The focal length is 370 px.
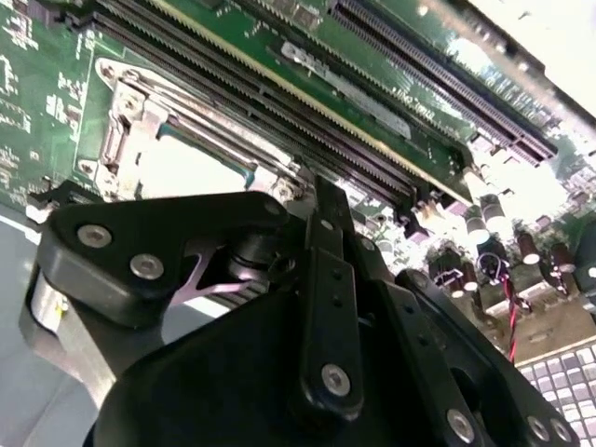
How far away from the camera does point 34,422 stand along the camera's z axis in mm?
165

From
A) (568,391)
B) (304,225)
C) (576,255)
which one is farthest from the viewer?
(568,391)

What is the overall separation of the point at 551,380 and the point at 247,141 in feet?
0.724

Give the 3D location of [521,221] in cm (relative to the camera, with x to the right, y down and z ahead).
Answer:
(9.6, 0.0, 15.7)

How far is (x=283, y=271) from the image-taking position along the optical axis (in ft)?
0.356

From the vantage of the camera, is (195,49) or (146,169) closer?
(195,49)

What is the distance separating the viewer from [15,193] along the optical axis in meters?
0.201

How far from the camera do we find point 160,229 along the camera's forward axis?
8.4 centimetres

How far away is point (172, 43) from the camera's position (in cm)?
12.7

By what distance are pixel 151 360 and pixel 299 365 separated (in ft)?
0.082

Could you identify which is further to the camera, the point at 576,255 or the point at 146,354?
the point at 576,255

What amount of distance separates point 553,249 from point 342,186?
0.098m

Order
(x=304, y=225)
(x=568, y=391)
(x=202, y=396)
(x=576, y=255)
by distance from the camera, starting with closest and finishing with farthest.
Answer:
1. (x=202, y=396)
2. (x=304, y=225)
3. (x=576, y=255)
4. (x=568, y=391)

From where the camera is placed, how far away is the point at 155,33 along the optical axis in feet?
0.408

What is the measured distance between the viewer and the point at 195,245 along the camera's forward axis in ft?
0.299

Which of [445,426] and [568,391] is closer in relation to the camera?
[445,426]

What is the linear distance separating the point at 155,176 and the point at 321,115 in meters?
0.080

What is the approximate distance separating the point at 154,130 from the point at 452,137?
0.378ft

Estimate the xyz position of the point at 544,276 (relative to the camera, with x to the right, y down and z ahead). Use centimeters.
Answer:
(10.8, 2.4, 15.9)

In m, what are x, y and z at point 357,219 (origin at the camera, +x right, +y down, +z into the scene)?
(0.027, -0.001, 0.167)

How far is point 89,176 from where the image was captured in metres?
0.180

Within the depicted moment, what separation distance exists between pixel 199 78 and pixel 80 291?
0.090 meters

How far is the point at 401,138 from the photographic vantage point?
0.377 feet
